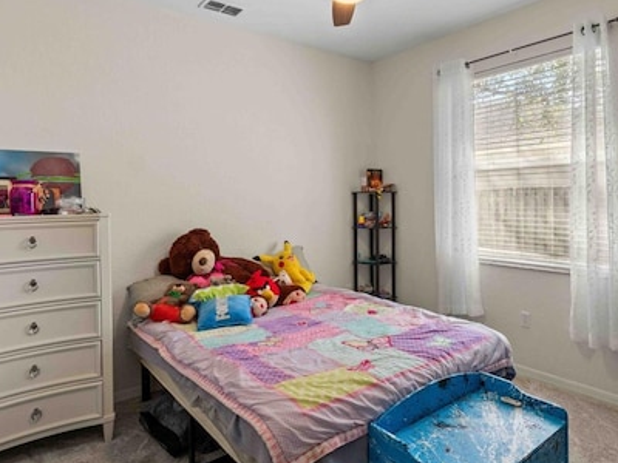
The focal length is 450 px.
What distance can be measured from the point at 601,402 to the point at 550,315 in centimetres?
59

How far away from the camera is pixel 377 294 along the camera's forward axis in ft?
13.6

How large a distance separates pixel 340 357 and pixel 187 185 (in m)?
1.88

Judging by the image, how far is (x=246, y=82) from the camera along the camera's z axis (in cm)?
361

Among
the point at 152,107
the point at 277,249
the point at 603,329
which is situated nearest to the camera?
the point at 603,329

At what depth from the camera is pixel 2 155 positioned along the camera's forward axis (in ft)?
9.16

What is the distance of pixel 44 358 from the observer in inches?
98.9

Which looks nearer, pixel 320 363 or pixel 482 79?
pixel 320 363

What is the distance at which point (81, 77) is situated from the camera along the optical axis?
3.00 metres

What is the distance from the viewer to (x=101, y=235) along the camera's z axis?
2.59 metres

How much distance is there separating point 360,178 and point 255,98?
49.5 inches

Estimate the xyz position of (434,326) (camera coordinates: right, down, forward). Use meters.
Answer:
(0.71, 0.53, 2.47)

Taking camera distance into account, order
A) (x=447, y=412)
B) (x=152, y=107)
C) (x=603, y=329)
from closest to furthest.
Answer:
(x=447, y=412), (x=603, y=329), (x=152, y=107)

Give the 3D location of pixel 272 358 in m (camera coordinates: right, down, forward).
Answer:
(-0.15, 0.58, 2.14)

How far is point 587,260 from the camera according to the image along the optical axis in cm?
259

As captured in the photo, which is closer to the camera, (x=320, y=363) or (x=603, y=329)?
(x=320, y=363)

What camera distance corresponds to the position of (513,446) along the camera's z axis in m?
1.56

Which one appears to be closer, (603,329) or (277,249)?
(603,329)

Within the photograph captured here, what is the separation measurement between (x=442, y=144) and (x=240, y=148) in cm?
162

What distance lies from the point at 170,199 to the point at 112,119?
640 mm

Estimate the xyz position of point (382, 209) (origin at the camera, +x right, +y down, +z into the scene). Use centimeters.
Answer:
(72, -22, 426)

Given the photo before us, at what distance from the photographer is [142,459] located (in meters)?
2.45

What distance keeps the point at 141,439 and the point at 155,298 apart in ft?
2.59
